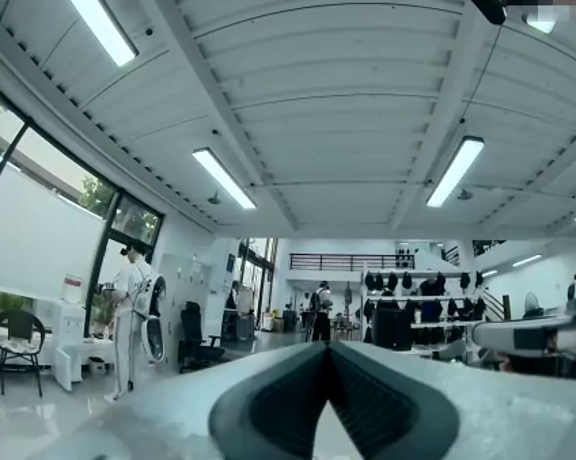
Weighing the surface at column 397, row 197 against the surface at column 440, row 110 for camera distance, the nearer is the surface at column 440, row 110.
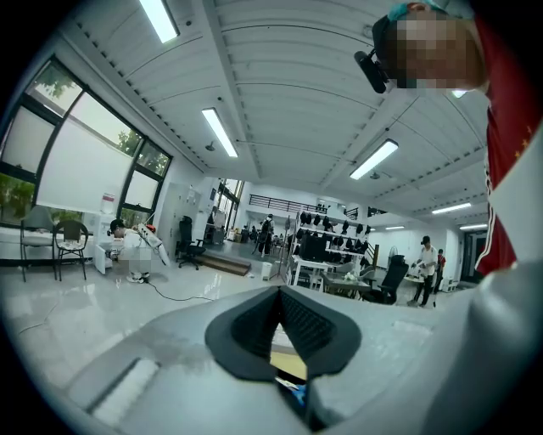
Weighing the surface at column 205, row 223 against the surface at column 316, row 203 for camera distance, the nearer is the surface at column 205, row 223.
